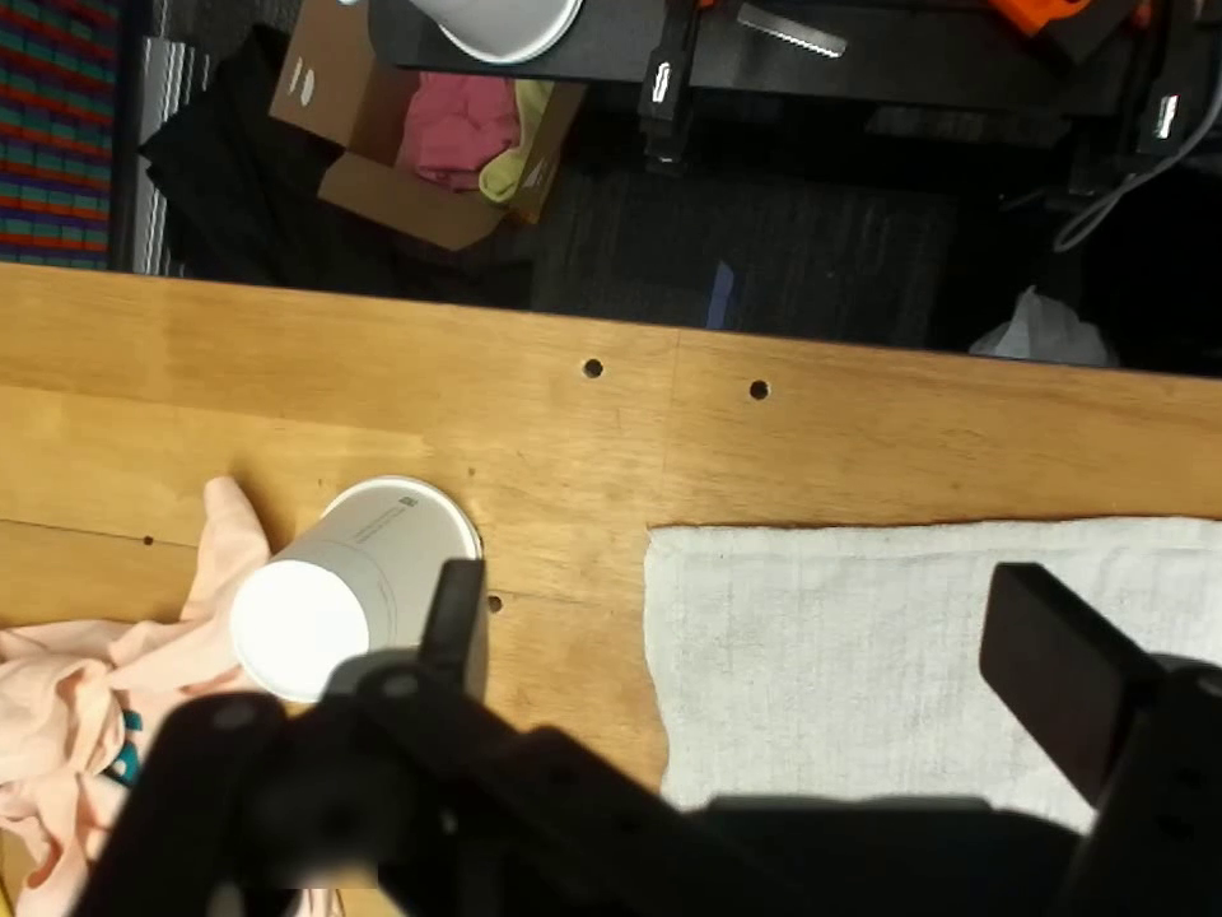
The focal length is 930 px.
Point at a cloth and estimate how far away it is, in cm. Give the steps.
Position in the image: (461, 129)
Opposite edges: (405, 120), (518, 142)
Size in pixels = √((518 - 405)² + (142 - 120)²) = 115 px
Physical size ≈ 15.2 cm
Distance = focal length · physical size / size in pixels = 930 · 15.2 / 115 = 122.9 cm
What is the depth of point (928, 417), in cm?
43.7
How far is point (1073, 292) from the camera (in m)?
1.172
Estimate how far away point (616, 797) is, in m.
0.088
